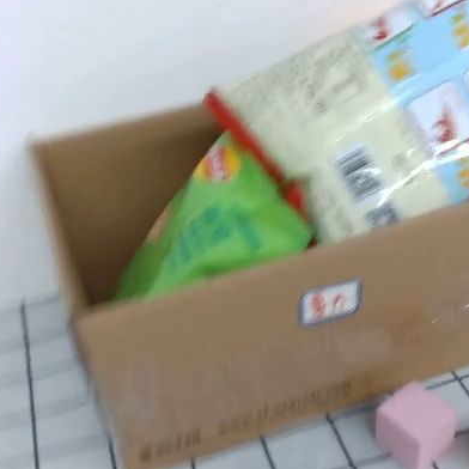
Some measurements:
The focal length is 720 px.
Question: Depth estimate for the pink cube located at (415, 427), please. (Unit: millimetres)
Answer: 443

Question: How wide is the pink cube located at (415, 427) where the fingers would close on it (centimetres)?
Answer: 4.9

